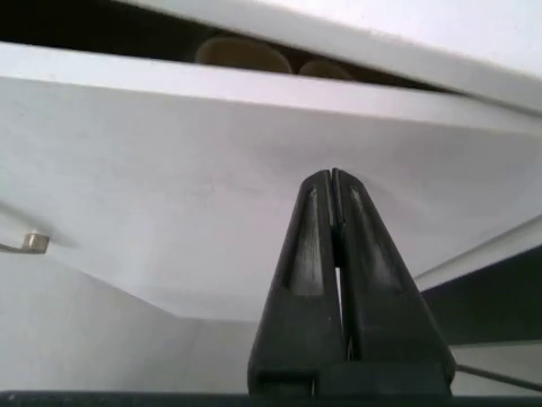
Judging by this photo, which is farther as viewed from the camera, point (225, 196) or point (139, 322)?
point (139, 322)

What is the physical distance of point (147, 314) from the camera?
0.937 m

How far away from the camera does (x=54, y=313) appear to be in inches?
36.91

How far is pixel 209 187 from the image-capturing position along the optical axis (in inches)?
7.12

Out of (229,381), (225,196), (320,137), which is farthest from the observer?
(229,381)

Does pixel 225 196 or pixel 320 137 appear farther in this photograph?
pixel 225 196

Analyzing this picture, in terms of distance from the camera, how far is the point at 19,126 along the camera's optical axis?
15.9 cm

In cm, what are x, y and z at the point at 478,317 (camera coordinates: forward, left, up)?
(45.6, -26.8, -14.7)

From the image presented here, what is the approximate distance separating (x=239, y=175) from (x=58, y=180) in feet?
0.345

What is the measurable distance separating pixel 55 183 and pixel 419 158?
0.186 meters

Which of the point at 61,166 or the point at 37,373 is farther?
the point at 37,373

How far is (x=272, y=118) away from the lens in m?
0.124

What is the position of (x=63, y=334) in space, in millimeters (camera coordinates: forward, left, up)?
(924, 488, -310)

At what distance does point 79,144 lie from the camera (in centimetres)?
16.4

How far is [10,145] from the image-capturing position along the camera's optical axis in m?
0.177

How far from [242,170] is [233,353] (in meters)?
0.848

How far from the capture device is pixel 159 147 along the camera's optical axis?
154mm

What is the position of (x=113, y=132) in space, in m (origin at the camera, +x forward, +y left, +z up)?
(0.150, 0.061, 0.027)

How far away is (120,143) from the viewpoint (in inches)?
6.16

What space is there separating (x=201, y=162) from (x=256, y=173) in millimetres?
24

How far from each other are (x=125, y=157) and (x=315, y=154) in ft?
0.276

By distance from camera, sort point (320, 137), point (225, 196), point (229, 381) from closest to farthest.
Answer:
point (320, 137) < point (225, 196) < point (229, 381)

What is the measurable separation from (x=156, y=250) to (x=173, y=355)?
2.303 ft
